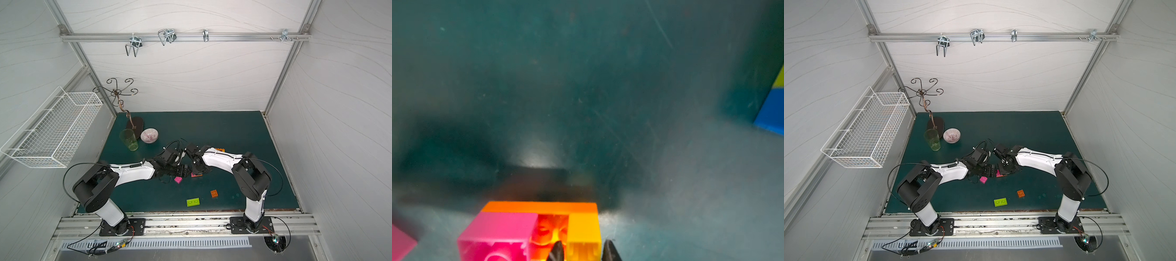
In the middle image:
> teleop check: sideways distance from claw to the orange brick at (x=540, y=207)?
23 mm to the left
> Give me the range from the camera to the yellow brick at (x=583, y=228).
87 mm
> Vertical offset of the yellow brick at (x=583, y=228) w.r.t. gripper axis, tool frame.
17 mm up
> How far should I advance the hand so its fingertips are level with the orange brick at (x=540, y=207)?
13 mm
